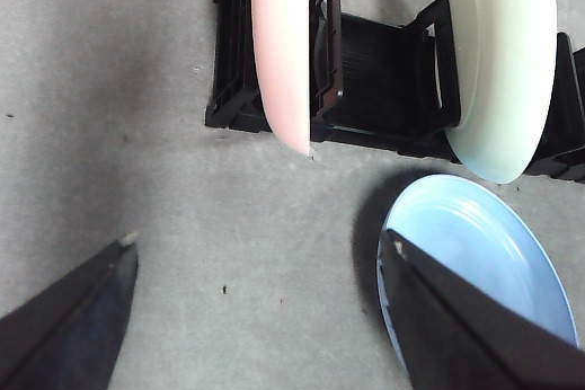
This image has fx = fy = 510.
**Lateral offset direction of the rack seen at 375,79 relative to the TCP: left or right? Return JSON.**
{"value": "right"}

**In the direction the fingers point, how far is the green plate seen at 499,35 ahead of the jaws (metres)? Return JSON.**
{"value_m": 0.196}

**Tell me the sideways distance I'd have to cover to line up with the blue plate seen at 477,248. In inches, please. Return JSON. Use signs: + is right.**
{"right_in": 7.3}

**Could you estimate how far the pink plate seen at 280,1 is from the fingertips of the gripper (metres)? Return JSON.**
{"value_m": 0.145}

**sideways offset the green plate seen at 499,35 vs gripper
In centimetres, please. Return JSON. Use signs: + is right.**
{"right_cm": 14.0}

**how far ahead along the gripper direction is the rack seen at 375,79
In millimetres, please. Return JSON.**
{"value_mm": 326}

